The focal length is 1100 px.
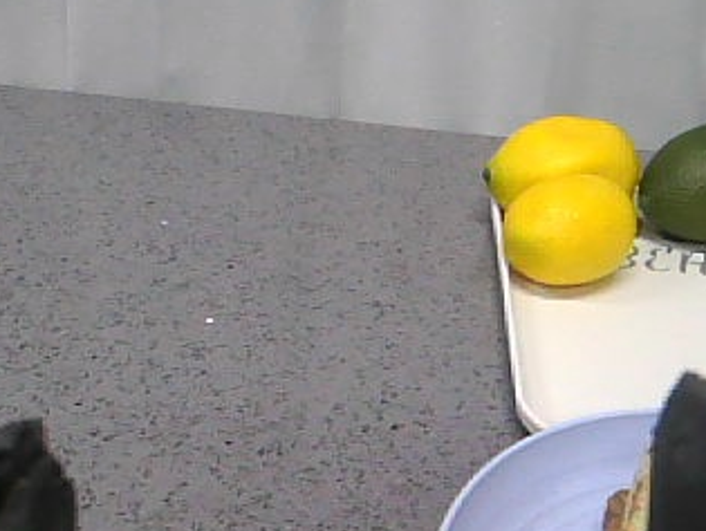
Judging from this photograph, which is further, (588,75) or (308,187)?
(588,75)

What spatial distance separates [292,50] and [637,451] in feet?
1.360

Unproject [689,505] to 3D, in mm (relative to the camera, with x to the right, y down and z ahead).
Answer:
(31, 22, 101)

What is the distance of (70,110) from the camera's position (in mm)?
732

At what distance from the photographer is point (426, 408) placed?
0.466 metres

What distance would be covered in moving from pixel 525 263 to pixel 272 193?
0.169 m

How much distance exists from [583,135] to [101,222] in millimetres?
265

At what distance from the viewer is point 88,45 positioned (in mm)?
741

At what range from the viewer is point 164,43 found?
73.8 centimetres

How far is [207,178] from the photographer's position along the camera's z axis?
25.76 inches

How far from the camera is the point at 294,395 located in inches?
18.39

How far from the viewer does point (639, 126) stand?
75.6cm

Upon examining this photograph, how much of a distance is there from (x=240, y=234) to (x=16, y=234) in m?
0.115

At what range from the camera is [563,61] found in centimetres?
73.6

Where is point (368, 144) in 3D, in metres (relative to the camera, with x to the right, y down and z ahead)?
(0.010, -0.080, 0.726)

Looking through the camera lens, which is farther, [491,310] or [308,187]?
[308,187]

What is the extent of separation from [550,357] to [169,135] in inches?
12.40

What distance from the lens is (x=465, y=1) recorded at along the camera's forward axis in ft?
2.357

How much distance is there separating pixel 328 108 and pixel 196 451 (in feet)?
1.240

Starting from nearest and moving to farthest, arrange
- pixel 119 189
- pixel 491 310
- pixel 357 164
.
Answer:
1. pixel 491 310
2. pixel 119 189
3. pixel 357 164

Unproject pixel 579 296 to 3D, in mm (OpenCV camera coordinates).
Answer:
(117, 16, 563)

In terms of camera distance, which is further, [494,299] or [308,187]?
[308,187]

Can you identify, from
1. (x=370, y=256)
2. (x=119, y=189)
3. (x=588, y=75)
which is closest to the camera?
(x=370, y=256)
